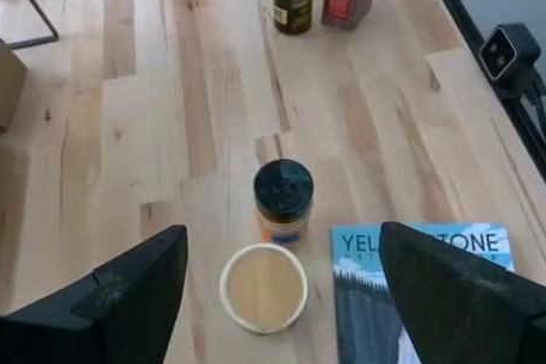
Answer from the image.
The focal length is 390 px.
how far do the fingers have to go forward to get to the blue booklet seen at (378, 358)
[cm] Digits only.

15.3

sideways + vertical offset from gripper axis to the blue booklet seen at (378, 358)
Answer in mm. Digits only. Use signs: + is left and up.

(-102, -200)

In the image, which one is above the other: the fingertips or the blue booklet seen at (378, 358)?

the fingertips

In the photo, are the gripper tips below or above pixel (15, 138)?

below

